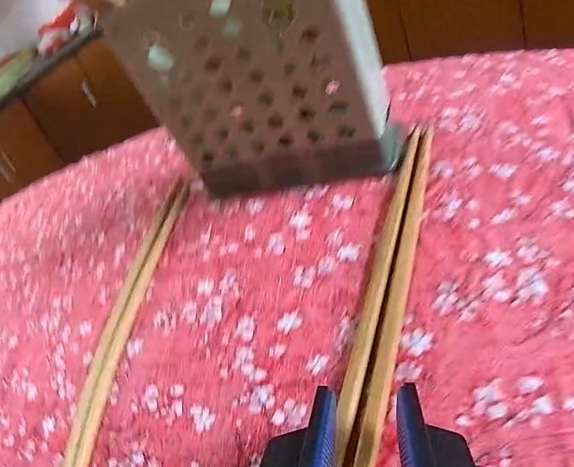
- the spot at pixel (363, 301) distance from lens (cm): 17.5
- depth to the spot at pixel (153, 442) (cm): 16.5
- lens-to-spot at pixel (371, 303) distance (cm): 16.7
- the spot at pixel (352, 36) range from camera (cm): 18.5
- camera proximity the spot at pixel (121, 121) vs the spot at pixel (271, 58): spot at pixel (271, 58)
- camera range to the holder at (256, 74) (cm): 20.9
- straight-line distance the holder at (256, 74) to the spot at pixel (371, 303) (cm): 12.7
